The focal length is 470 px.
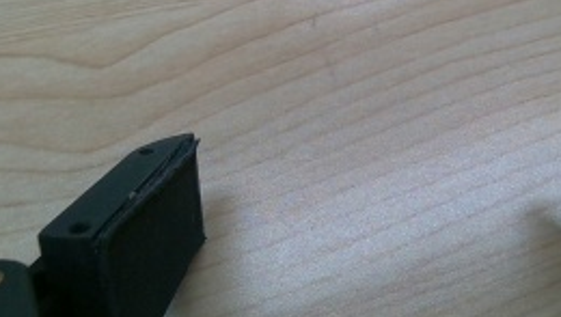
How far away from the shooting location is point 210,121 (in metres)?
0.119

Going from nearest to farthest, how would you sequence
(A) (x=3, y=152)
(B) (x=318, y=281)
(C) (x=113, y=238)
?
1. (C) (x=113, y=238)
2. (B) (x=318, y=281)
3. (A) (x=3, y=152)

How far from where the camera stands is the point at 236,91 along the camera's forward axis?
0.122 meters

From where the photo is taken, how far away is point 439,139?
110 millimetres

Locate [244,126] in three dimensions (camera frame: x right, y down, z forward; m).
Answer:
(-0.008, -0.008, 0.118)

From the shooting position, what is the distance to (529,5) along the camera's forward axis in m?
0.124

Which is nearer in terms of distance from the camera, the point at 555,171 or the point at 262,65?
the point at 555,171

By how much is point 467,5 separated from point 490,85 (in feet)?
0.090

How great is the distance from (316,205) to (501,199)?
0.139 feet

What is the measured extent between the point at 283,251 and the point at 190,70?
0.180ft

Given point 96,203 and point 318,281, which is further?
point 318,281

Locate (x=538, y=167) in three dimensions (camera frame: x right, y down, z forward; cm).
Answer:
(6.1, 0.2, 10.4)

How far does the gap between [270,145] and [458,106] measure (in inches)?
1.88

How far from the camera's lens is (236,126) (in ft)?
0.387

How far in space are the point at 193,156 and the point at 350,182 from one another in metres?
0.040

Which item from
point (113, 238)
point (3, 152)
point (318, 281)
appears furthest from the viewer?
point (3, 152)

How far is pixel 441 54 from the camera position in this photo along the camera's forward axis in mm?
120

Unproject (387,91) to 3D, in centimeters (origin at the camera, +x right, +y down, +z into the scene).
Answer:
(2.7, -1.7, 11.7)

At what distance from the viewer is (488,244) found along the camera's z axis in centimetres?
9.8

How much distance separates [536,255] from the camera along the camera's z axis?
0.096 meters

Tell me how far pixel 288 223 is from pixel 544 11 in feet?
0.306

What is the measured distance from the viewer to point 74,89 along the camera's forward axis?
0.128 metres
